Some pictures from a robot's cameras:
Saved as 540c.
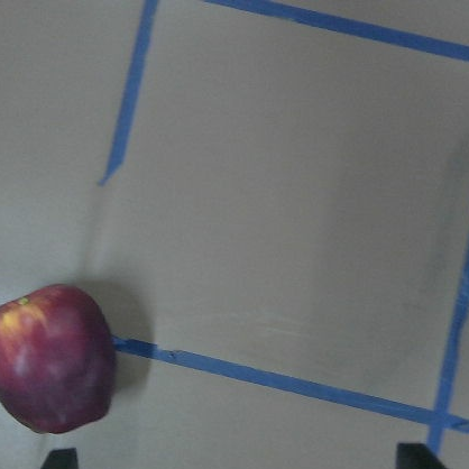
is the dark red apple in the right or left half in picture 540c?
left

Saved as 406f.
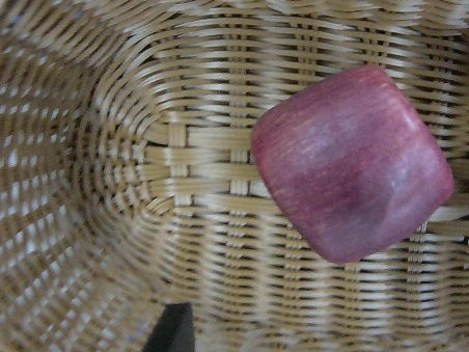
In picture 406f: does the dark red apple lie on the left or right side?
right

